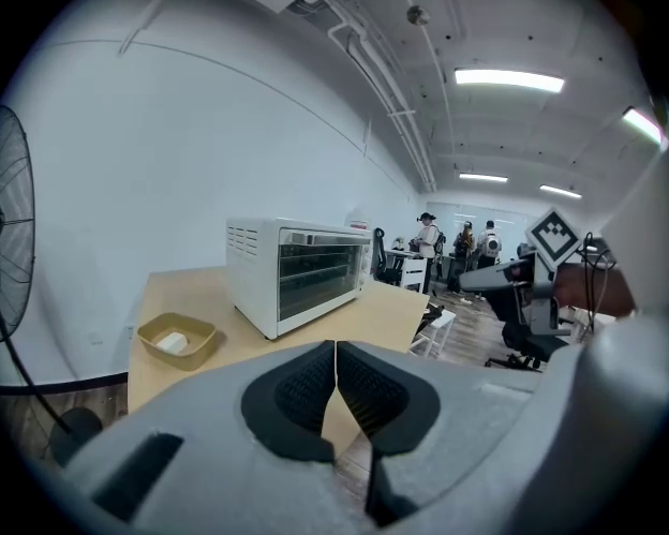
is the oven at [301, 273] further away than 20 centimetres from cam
Yes
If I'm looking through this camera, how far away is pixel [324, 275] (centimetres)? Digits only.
45.8
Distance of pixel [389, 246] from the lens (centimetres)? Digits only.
332.0
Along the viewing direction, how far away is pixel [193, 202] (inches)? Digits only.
29.2
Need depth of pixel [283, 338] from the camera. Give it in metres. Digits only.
0.364
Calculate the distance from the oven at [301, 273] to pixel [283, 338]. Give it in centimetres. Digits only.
16.3
